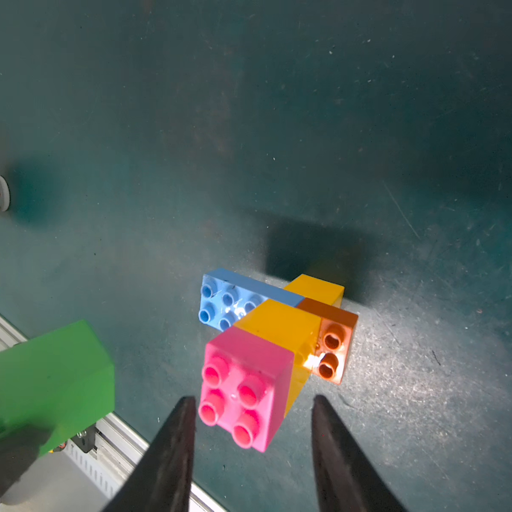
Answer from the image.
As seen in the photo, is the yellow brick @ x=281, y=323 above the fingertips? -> Yes
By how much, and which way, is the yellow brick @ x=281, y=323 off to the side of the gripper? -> 1.7 centimetres right
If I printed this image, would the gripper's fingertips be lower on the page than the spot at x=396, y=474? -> No
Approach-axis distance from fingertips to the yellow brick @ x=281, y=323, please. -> Approximately 4.9 centimetres
